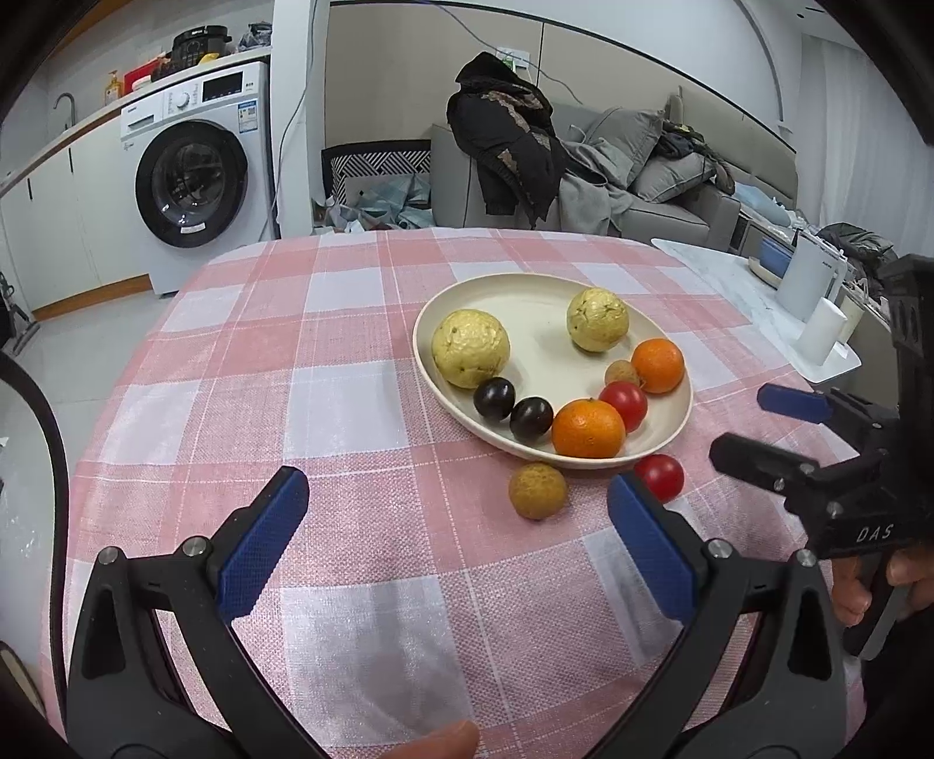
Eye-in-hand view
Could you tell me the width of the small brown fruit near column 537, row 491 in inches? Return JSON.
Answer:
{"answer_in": 1.1}
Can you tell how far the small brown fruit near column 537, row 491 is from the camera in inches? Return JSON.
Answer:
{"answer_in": 6.0}
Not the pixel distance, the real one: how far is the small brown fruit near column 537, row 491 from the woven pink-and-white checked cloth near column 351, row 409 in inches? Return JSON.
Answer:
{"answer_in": 4.8}
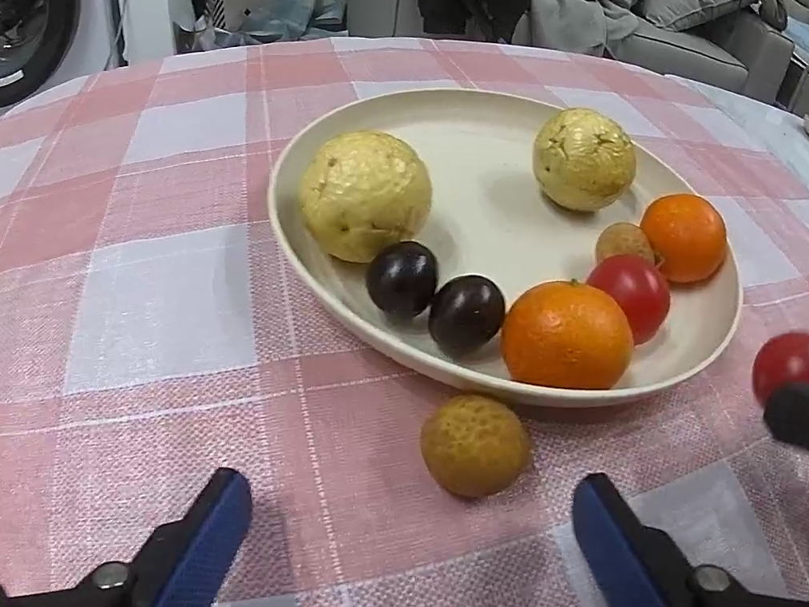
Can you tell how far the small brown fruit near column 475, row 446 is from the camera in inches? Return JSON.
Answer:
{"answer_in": 4.7}
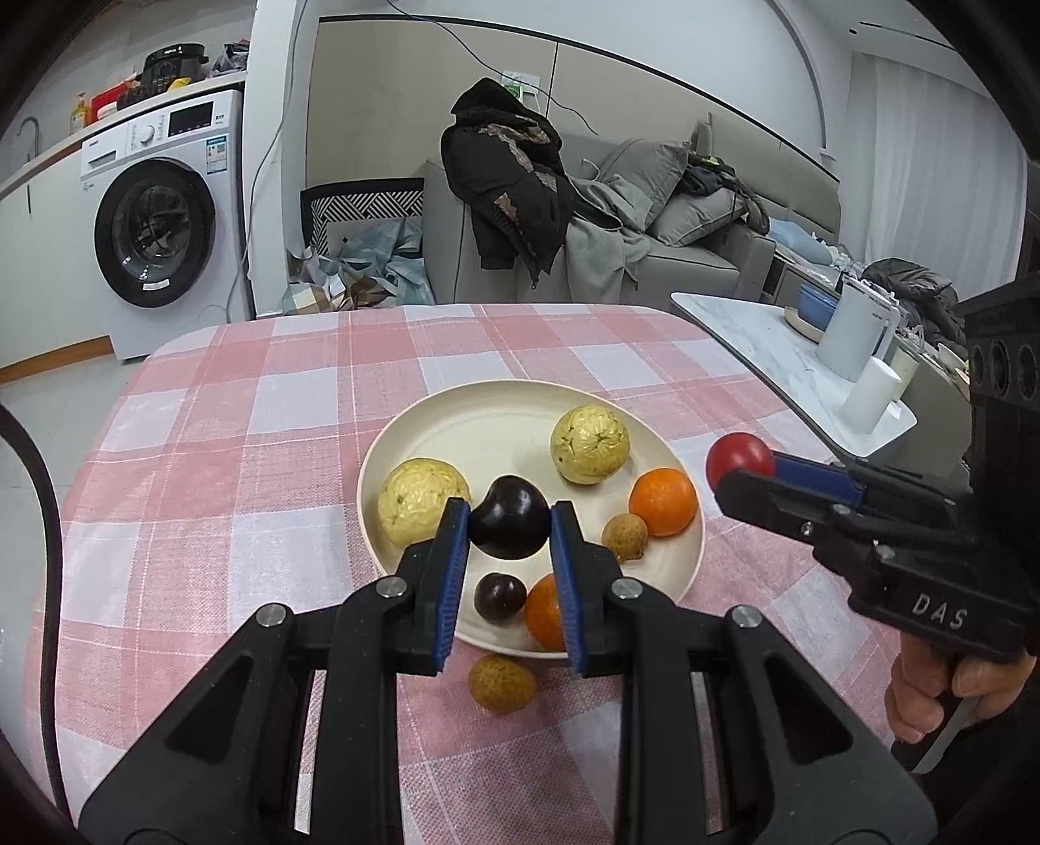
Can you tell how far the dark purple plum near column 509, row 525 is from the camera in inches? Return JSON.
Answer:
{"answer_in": 4.5}
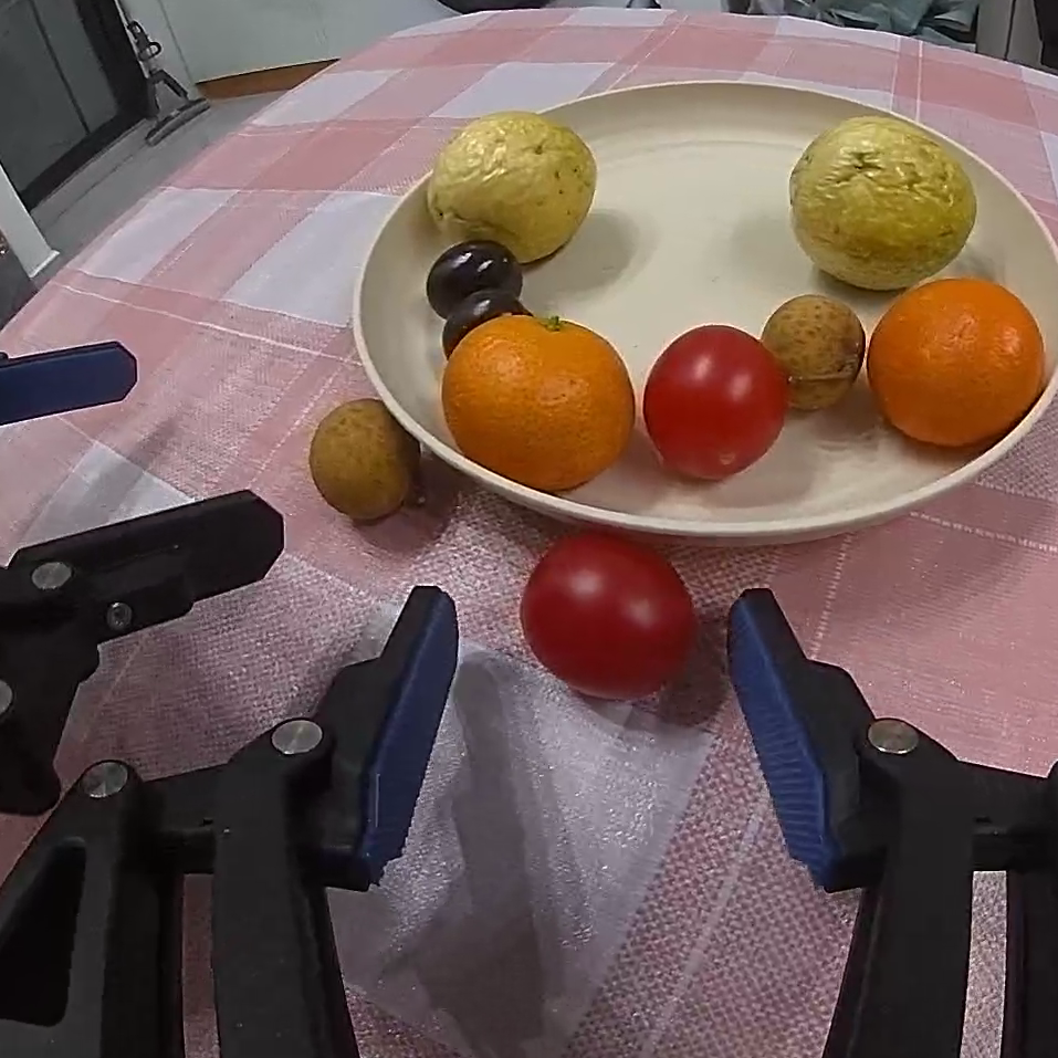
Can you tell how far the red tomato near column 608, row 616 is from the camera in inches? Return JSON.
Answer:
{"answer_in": 4.3}
